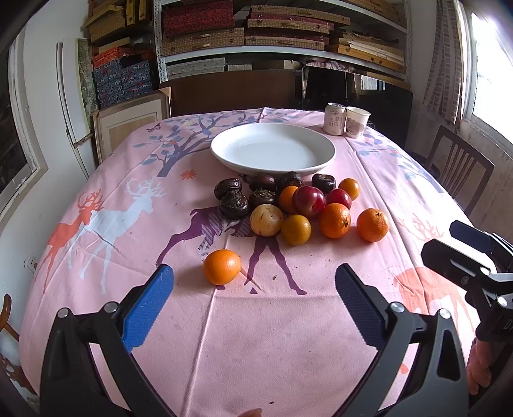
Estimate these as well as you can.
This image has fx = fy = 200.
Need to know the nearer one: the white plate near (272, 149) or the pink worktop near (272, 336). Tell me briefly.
the pink worktop

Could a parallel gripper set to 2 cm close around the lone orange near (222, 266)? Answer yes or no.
No.

